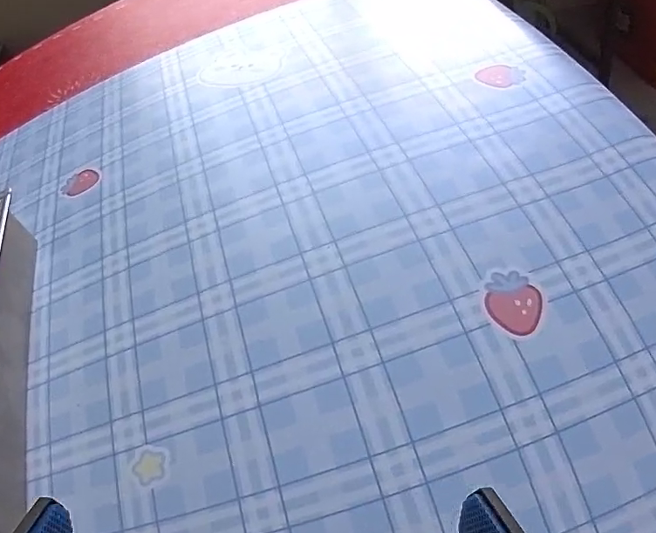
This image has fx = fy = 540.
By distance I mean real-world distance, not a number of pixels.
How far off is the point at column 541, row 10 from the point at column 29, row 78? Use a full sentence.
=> Going straight from the point at column 29, row 78 to the point at column 541, row 10 covers 1188mm.
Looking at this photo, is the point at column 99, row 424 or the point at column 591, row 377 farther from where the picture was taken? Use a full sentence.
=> Given the point at column 99, row 424 and the point at column 591, row 377, the farther one from the lens is the point at column 99, row 424.
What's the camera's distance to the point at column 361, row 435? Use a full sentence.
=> Seen from the camera, the point at column 361, row 435 lies at a depth of 188mm.
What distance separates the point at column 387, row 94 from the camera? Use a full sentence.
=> In this image, the depth of the point at column 387, row 94 is roughly 305mm.
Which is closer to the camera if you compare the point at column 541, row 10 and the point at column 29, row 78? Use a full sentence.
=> The point at column 541, row 10 and the point at column 29, row 78 differ in depth, and the closer of them is the point at column 29, row 78.
